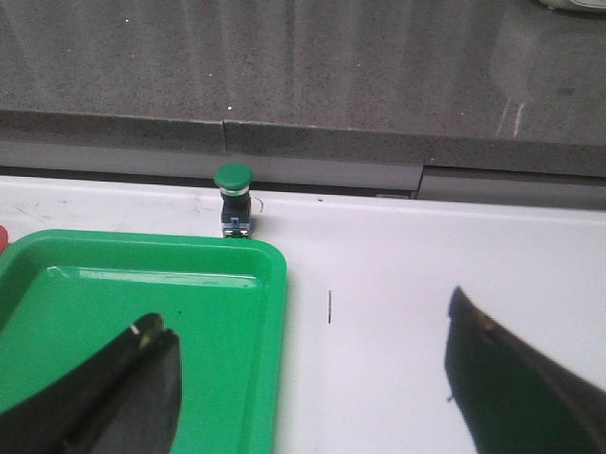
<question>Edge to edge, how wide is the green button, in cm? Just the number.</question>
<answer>3.7</answer>
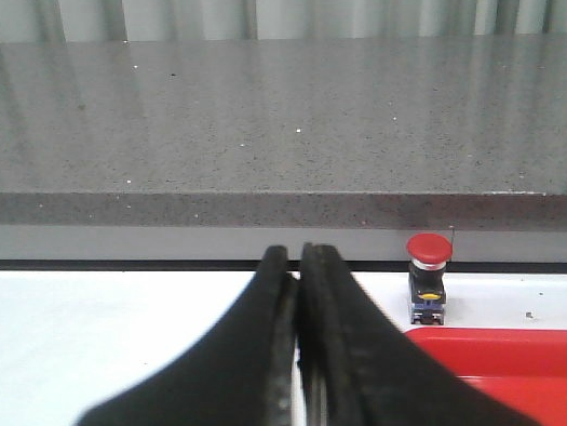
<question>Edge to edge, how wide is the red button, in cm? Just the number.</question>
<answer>3.7</answer>
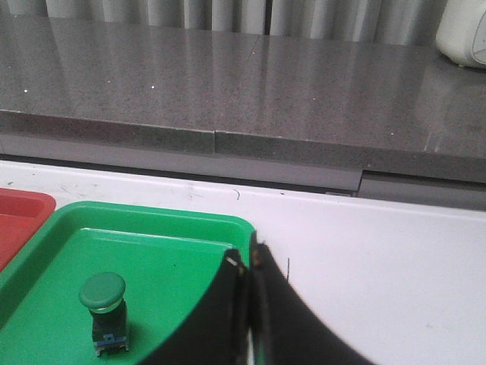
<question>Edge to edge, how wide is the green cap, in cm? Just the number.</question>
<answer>3.6</answer>
